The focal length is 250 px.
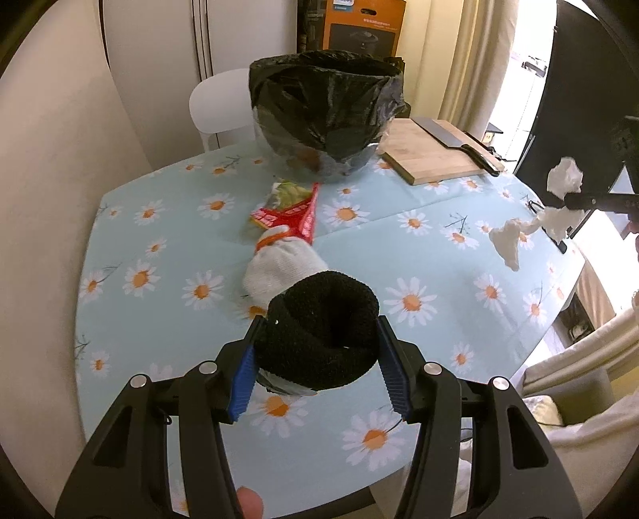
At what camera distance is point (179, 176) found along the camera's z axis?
0.399 meters

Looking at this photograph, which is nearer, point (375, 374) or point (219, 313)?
point (375, 374)

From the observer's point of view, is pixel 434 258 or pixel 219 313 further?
pixel 434 258

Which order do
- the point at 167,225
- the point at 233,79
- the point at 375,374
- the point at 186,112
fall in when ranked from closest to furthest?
the point at 375,374
the point at 167,225
the point at 233,79
the point at 186,112

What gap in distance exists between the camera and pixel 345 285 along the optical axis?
0.119m

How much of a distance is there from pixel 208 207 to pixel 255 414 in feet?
0.973

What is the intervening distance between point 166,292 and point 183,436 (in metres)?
0.266

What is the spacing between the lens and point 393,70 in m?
0.303

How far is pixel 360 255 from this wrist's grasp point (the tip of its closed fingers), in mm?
187

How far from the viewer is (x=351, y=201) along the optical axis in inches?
14.36

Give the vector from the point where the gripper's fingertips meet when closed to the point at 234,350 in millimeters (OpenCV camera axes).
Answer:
(-32, 0, -44)

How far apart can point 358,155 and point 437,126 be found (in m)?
0.407

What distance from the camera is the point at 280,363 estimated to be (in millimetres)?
92

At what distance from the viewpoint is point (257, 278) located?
0.777 feet

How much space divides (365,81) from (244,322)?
31.3cm

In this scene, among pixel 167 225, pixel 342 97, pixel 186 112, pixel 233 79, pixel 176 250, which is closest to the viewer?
pixel 342 97

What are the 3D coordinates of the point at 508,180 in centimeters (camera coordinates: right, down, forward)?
(48.1, -20.1, 46.4)

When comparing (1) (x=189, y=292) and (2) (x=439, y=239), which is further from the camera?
(2) (x=439, y=239)

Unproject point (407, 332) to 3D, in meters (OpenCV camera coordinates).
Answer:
(0.097, 0.079, 0.249)

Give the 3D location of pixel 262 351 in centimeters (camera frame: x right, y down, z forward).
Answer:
(-2.3, 3.8, 9.4)

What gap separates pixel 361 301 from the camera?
11.7cm

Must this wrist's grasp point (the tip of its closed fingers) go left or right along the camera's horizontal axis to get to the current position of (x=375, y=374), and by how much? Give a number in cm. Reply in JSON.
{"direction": "right", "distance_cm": 5.6}

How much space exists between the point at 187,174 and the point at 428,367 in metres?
0.478

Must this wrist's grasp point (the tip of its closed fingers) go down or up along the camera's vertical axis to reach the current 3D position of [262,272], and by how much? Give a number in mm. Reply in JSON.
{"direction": "up", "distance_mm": 22}

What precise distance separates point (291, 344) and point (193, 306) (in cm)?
20.8

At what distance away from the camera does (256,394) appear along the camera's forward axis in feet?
0.672

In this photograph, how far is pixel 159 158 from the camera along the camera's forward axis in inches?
44.28
